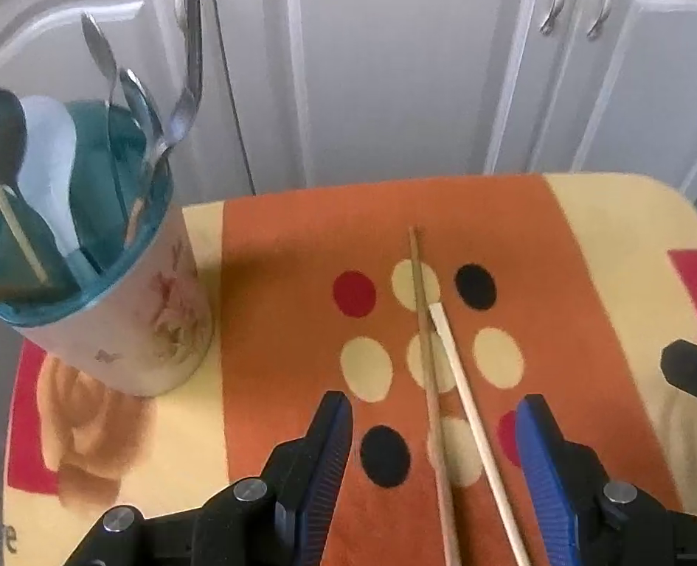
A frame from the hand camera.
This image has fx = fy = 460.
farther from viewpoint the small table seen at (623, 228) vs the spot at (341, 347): the small table seen at (623, 228)
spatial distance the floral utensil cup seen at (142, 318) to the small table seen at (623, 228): 346 millimeters
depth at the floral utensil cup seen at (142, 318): 202 millimeters
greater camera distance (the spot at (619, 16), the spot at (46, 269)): the spot at (619, 16)
